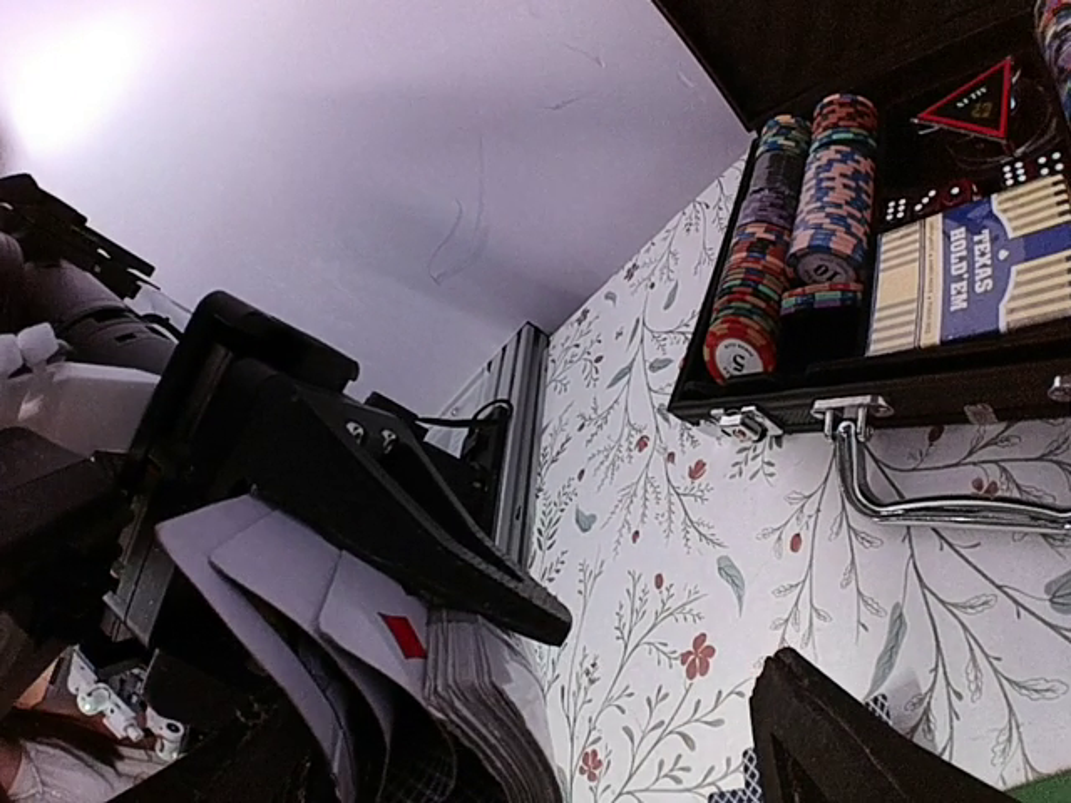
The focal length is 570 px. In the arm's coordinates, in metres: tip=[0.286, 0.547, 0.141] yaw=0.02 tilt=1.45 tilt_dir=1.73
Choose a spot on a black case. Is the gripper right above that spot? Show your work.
Black case: pixel (775, 57)
Going straight down, the gripper lands at: (546, 689)
Gap right in the picture ≈ 0.171 m
Gap up in the picture ≈ 0.310 m
Picture right, in the arm's axes = (cos(yaw), sin(yaw)) = (cos(0.02), sin(0.02)) = (1.000, 0.020)
Picture up, in the arm's axes = (-sin(yaw), cos(yaw)) = (-0.020, 1.000)
Move = gap right × picture right + gap up × picture up = 0.171 × (1.000, 0.020) + 0.310 × (-0.020, 1.000) = (0.165, 0.313) m
New position = tip + move = (0.286, 0.547) + (0.165, 0.313) = (0.451, 0.860) m
Distance to move = √(0.165² + 0.313²) = 0.354 m
Lined up (within 0.02 m)? 0.354 ≥ 0.02, so no
